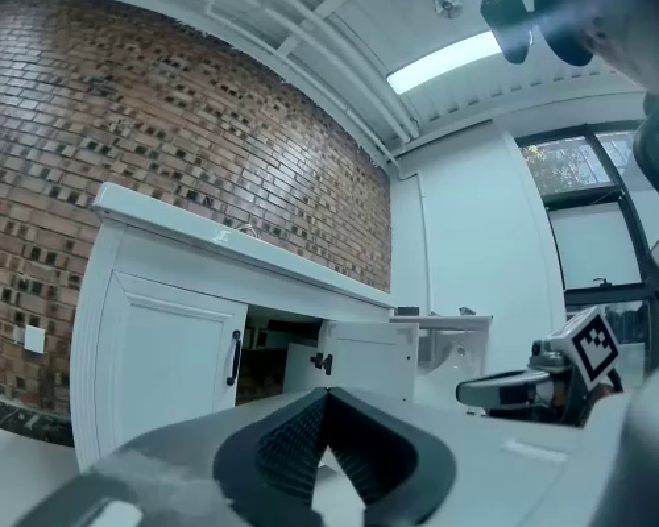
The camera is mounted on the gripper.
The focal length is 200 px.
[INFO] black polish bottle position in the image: No black polish bottle in this image.
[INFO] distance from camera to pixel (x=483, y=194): 142 cm.
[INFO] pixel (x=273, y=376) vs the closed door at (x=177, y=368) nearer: The closed door at (x=177, y=368).
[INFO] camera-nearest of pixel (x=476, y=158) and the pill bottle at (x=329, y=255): Not in view.
